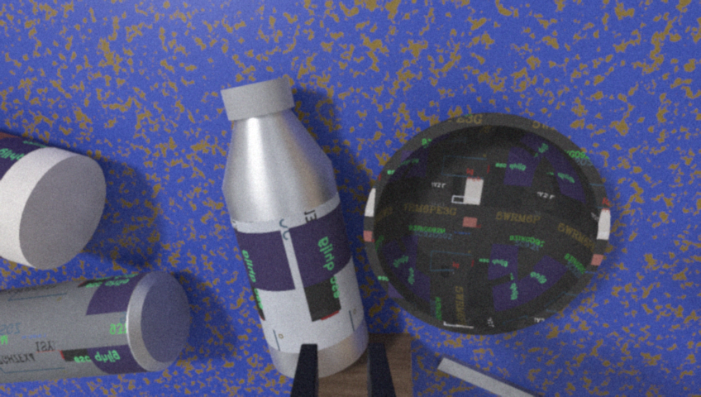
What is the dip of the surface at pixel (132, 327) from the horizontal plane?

49 degrees

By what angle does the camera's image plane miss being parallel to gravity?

70 degrees

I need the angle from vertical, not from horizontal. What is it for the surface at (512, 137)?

35 degrees

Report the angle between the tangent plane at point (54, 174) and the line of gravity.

0 degrees

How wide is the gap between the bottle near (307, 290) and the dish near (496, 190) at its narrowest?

0.4 in

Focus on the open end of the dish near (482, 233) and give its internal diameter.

3.8 in

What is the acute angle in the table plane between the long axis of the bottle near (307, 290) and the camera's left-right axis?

79 degrees

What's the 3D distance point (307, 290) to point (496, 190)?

4.1 in

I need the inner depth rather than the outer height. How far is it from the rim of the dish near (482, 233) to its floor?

1.2 in

